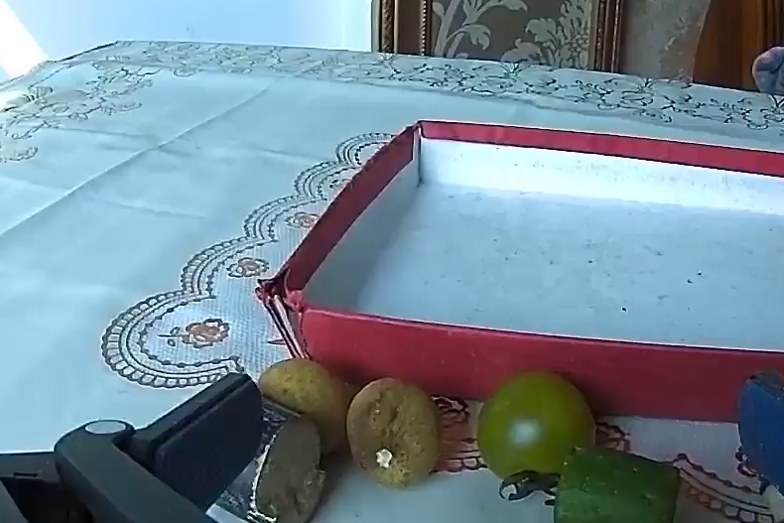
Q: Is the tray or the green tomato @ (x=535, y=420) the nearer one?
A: The green tomato
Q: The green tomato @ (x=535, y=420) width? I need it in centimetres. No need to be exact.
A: About 3 cm
